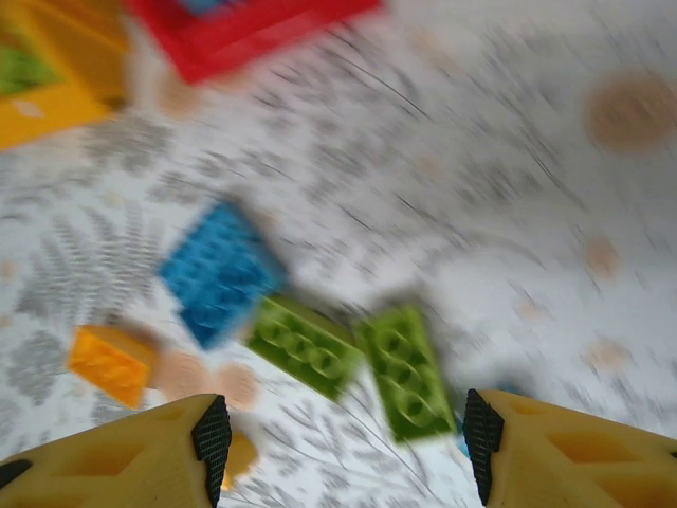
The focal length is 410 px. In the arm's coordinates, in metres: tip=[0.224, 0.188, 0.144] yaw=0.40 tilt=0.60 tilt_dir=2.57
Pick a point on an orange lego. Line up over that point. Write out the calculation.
Orange lego: at (106, 365)
Where the gripper would land: (429, 337)
Error right in the image ≈ -0.210 m
Error up in the image ≈ -0.026 m
Image right, in the arm's axes = (cos(yaw), sin(yaw)) = (cos(0.40), sin(0.40)) = (0.921, 0.389)
Image up, in the arm's axes = (-sin(yaw), cos(yaw)) = (-0.389, 0.921)
Move = error right × image right + error up × image up = -0.210 × (0.921, 0.389) + (-0.026) × (-0.389, 0.921) = (-0.183, -0.106) m
Goal = tip + move = (0.224, 0.188) + (-0.183, -0.106) = (0.041, 0.082) m
Length of the move = √((-0.183)² + (-0.106)²) = 0.211 m
Lined up to begin with (within 0.02 m)? 0.211 ≥ 0.02, so no
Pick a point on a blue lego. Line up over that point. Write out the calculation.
Blue lego: at (219, 270)
Where the gripper would land: (429, 337)
Error right in the image ≈ -0.119 m
Error up in the image ≈ 0.035 m
Image right, in the arm's axes = (cos(yaw), sin(yaw)) = (cos(0.40), sin(0.40)) = (0.921, 0.389)
Image up, in the arm's axes = (-sin(yaw), cos(yaw)) = (-0.389, 0.921)
Move = error right × image right + error up × image up = -0.119 × (0.921, 0.389) + 0.035 × (-0.389, 0.921) = (-0.123, -0.014) m
Goal = tip + move = (0.224, 0.188) + (-0.123, -0.014) = (0.101, 0.174) m
Length of the move = √((-0.123)² + (-0.014)²) = 0.124 m
Lined up to begin with (within 0.02 m)? 0.124 ≥ 0.02, so no
